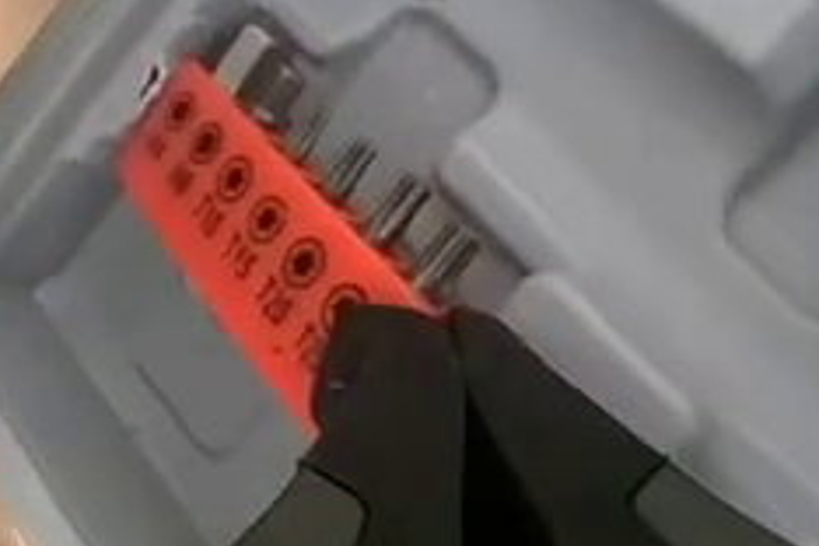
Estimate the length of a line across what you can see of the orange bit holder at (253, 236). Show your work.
Physical size ~ 1.8 cm
Edges: (201, 292), (313, 187)
Apparent size = sqrt((313 - 201)**2 + (292 - 187)**2) = 154 px
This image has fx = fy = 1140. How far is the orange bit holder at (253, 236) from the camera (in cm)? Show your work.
Depth = focal length * physical size / apparent size = 1140 * 1.8 / 154 = 13.3 cm
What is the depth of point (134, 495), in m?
0.136
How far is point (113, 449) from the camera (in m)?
0.140
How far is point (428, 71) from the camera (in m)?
0.132
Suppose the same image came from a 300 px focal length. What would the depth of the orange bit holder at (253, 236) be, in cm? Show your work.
Depth = focal length * physical size / apparent size = 300 * 1.8 / 154 = 3.5 cm
